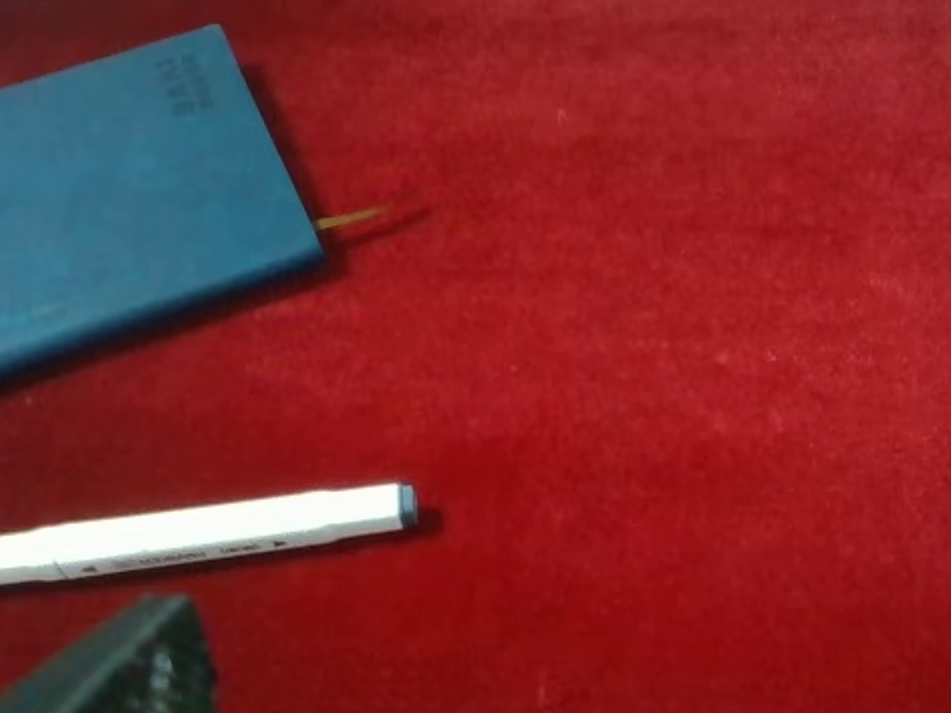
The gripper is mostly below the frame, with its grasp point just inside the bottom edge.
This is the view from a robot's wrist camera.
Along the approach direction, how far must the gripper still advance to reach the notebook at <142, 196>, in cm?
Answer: 39.7 cm.
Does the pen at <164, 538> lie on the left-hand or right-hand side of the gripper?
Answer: Left.
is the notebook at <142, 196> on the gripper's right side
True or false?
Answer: False.
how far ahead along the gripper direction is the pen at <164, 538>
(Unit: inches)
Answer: 10.0 in.
